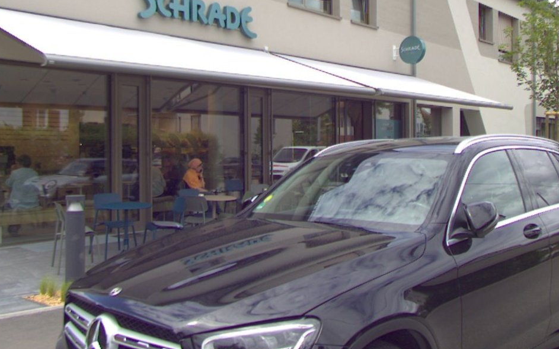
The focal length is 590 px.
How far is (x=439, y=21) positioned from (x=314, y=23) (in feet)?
19.6

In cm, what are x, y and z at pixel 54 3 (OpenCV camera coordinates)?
(-343, -251, 875)

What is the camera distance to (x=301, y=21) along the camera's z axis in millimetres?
12953

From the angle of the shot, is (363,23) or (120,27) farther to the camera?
(363,23)

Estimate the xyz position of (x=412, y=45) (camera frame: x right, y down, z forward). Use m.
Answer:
(3.51, -3.27, 15.47)

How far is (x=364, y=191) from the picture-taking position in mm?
4799

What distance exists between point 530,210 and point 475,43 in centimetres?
1701

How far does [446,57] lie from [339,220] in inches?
563

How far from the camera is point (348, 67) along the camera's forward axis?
40.3 ft

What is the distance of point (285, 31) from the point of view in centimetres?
1257

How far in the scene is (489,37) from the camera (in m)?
20.7

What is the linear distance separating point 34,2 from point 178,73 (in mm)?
3184

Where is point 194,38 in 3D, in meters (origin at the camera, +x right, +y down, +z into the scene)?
(-1.53, -2.38, 10.52)

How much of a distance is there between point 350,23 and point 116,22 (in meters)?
6.68

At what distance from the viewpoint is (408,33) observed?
1624cm

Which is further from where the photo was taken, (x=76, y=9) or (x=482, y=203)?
(x=76, y=9)

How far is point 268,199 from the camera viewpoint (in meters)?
4.13

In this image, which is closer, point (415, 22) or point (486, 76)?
point (415, 22)

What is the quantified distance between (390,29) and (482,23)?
262 inches

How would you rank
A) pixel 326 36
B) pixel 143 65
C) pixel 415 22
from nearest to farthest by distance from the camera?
pixel 143 65
pixel 326 36
pixel 415 22

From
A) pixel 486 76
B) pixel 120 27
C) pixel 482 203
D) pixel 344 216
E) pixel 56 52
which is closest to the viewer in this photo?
pixel 482 203

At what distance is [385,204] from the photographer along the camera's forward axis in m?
4.69

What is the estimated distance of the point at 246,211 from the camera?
4.09 m
